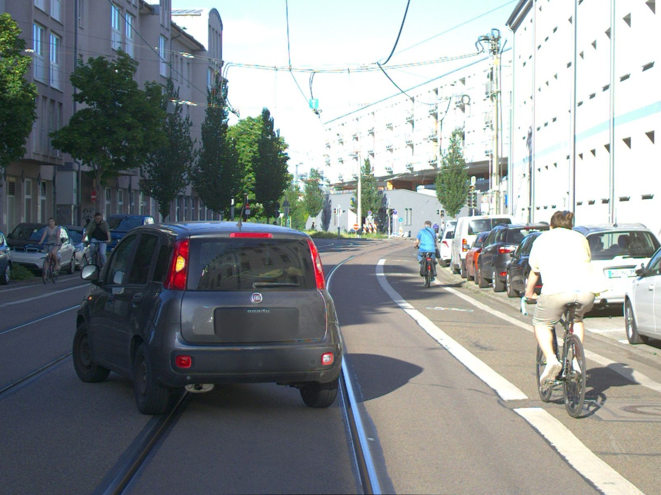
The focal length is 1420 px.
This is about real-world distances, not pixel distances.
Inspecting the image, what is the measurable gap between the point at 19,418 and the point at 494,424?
3.71 m

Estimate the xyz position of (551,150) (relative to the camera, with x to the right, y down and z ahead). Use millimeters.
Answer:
(8592, -3741, 55129)

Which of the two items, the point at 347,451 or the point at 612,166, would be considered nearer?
the point at 347,451

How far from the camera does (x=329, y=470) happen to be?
8816 mm

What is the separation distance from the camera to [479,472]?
29.2ft

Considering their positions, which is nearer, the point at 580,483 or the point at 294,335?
the point at 580,483

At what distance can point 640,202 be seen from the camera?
3549 centimetres

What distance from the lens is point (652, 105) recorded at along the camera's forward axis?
34.3 metres

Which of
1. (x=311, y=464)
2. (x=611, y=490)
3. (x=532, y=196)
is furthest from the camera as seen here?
(x=532, y=196)

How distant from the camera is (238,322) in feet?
34.9

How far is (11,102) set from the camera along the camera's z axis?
3975cm

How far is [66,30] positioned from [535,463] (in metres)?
49.2

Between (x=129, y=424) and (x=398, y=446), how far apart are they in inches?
82.4

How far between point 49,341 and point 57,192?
43.6 meters

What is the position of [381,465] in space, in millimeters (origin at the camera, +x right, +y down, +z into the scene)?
(329, 1405, 9148)

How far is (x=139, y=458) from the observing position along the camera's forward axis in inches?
360

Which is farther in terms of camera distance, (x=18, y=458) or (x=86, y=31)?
(x=86, y=31)

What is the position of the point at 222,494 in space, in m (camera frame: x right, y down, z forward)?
(-0.61, 1.39, 8.01)

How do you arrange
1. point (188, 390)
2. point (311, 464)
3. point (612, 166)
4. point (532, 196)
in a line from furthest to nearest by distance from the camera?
point (532, 196), point (612, 166), point (188, 390), point (311, 464)

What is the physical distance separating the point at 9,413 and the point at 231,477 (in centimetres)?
332

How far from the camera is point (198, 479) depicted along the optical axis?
849cm

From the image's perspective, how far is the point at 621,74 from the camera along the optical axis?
1526 inches

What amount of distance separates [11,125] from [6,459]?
3216 centimetres
